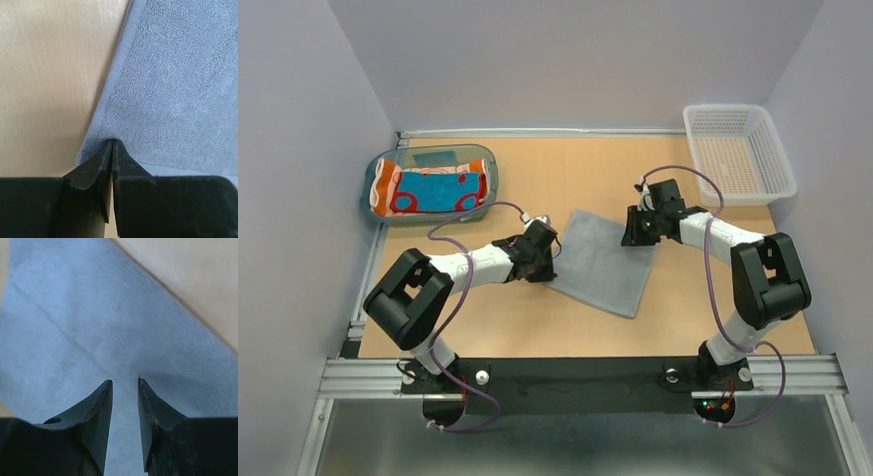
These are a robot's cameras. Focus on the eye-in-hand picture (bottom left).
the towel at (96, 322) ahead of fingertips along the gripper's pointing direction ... 5.4 centimetres
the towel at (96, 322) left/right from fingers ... Left 2.6 centimetres
